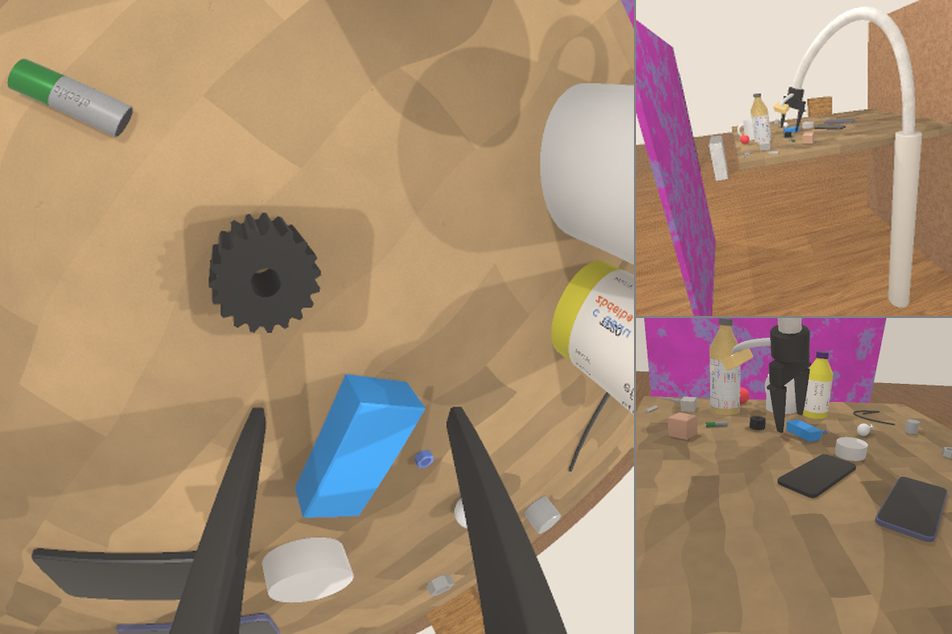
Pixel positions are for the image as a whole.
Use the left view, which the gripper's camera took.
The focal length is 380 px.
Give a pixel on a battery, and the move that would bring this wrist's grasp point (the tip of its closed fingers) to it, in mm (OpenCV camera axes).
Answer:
(70, 97), offset (-87, -103, -67)

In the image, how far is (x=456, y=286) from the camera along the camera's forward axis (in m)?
0.15

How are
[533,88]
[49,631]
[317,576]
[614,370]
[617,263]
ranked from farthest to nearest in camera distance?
[49,631]
[317,576]
[617,263]
[614,370]
[533,88]

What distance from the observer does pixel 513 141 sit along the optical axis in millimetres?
128

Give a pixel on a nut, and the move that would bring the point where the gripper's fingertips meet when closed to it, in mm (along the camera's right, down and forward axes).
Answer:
(424, 458), offset (44, 40, 49)

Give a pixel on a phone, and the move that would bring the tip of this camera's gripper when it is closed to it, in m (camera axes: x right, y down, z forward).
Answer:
(116, 573), offset (-0.151, 0.129, 0.038)

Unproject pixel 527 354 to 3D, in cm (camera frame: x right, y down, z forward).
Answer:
(11.7, 2.1, 18.6)

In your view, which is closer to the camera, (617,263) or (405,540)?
(617,263)

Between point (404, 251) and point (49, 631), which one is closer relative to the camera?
point (404, 251)

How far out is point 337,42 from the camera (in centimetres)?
9.9

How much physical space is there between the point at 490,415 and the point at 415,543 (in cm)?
14.1

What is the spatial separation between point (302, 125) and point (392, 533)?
10.38 inches

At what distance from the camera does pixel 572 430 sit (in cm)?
24.9

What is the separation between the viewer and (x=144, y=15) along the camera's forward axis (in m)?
0.08

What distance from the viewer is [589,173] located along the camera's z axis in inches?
4.32

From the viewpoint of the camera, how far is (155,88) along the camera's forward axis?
93 millimetres

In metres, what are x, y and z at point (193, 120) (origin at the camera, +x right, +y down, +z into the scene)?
(-0.038, -0.060, 0.101)

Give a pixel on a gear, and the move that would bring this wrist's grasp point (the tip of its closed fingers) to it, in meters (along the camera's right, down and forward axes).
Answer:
[267,286], offset (-0.032, -0.050, -0.028)

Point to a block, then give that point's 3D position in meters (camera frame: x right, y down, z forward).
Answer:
(357, 445), at (0.017, 0.054, 0.151)

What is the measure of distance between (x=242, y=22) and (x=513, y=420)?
0.814ft

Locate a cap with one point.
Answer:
[307, 570]

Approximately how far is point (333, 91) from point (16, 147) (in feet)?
0.35

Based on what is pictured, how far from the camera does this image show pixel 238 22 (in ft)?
0.29
